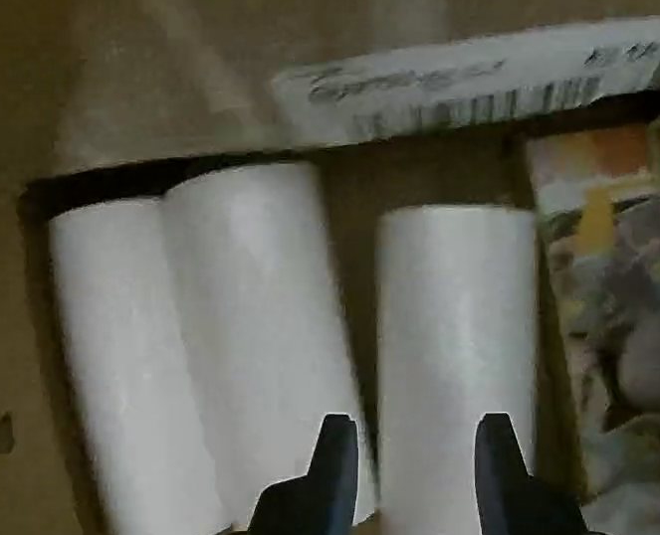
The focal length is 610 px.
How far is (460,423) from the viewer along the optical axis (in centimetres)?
15.1

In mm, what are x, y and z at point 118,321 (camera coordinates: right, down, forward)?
(-58, 15, 160)

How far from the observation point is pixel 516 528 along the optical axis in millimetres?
84

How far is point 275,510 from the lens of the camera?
100 mm

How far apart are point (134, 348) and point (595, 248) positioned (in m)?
0.136

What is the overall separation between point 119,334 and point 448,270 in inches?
3.51

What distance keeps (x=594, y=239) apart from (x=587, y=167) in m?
0.022

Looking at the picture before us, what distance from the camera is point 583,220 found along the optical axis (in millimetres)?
173

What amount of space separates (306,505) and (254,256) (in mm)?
72

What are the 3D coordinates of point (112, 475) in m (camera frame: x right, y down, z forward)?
(-0.064, 0.059, 0.162)

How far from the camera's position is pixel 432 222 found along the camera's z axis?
6.01 inches

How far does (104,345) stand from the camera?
160 millimetres

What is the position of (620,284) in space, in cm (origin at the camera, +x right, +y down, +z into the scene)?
(8.7, 0.5, 17.0)

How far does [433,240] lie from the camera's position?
0.153m

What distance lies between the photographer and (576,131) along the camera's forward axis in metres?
0.175

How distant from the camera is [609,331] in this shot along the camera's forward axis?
0.557 ft

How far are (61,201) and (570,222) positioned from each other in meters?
0.153
